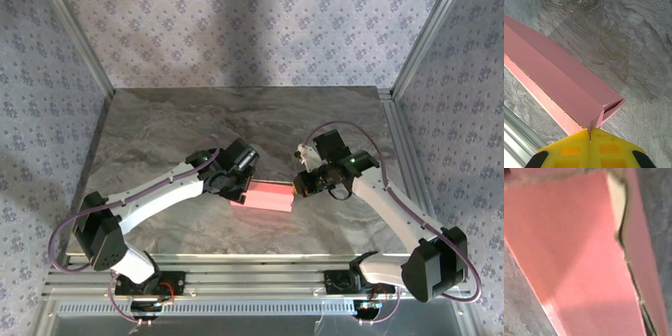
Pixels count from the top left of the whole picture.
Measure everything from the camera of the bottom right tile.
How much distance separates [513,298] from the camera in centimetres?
26.1

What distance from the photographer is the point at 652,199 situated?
0.26 m

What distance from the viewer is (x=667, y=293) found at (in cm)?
34.4

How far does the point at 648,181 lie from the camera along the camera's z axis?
244 mm

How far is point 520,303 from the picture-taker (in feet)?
0.88

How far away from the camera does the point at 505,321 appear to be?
273mm

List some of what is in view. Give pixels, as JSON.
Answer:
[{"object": "paper box", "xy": [576, 281]}]
